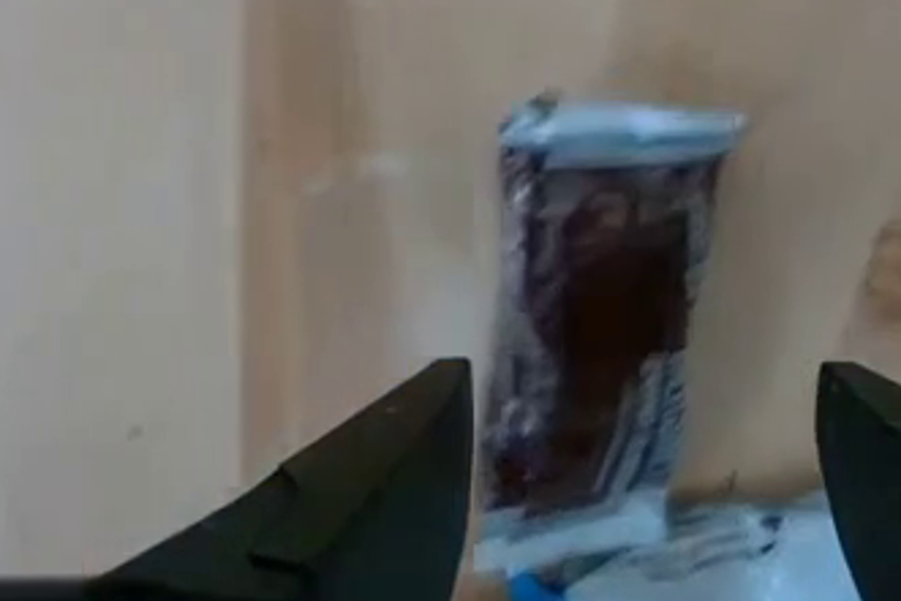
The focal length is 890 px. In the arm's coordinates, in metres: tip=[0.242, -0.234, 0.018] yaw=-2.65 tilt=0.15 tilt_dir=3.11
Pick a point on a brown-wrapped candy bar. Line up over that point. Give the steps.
Brown-wrapped candy bar: pixel (605, 164)
Spot straight below the gripper: (629, 342)
Error right in the picture ≈ -0.003 m
Error up in the picture ≈ 0.026 m
Picture right, in the arm's axes = (cos(yaw), sin(yaw)) = (cos(-2.65), sin(-2.65)) = (-0.882, -0.472)
Picture up, in the arm's axes = (-sin(yaw), cos(yaw)) = (0.472, -0.882)
Move = error right × picture right + error up × picture up = -0.003 × (-0.882, -0.472) + 0.026 × (0.472, -0.882) = (0.015, -0.022) m
New position = tip + move = (0.242, -0.234) + (0.015, -0.022) = (0.257, -0.256) m
Distance to move = √(0.015² + (-0.022)²) = 0.027 m
Lined up already (within 0.02 m)? 0.027 ≥ 0.02, so no
